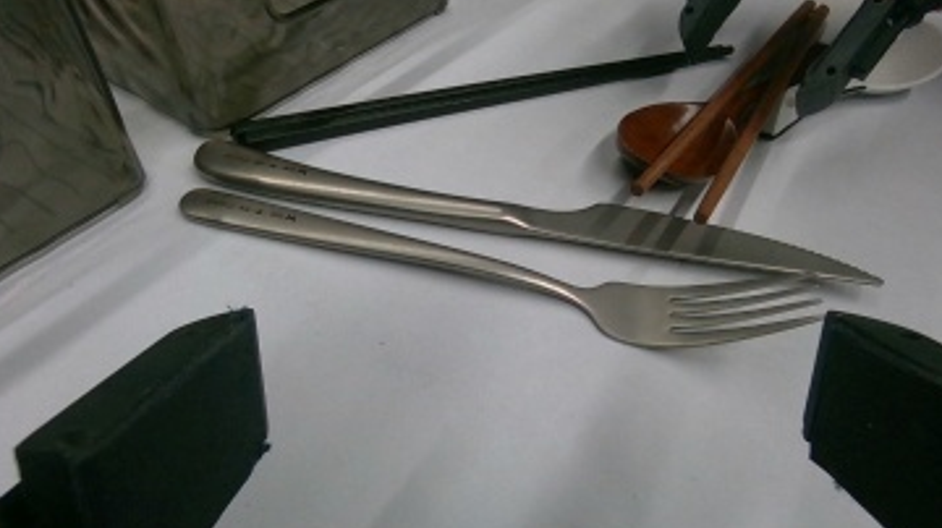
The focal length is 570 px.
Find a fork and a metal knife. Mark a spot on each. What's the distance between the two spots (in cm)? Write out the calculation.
Fork: at (658, 317), depth ≈ 17.3 cm
Metal knife: at (608, 226), depth ≈ 19.2 cm
Offset across the image ≈ 3.2 cm
Depth offset = 19.2 - 17.3 = 1.9 cm
Distance = √(offset across the image² + depth offset²) = √(3.2² + 1.9²) = 3.7 cm
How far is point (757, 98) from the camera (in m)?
0.246
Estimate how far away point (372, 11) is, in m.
0.236
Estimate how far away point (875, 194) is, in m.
0.230
